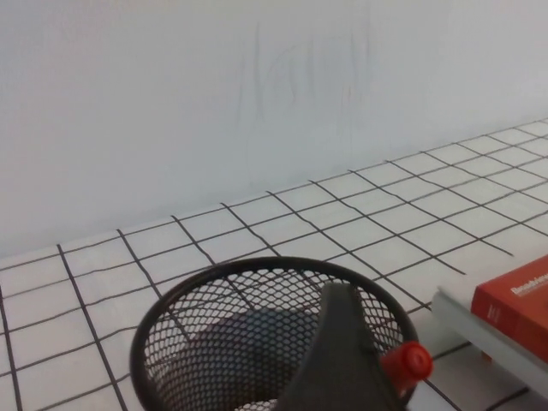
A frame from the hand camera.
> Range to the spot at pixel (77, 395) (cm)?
About 28.8 cm.
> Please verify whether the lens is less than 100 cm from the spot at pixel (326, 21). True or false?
True.
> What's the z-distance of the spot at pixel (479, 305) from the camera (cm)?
About 26.9 cm.
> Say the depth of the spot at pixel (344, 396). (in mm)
About 56 mm.
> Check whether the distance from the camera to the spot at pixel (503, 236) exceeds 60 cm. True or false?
False.
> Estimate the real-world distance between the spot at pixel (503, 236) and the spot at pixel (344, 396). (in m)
About 0.397 m.
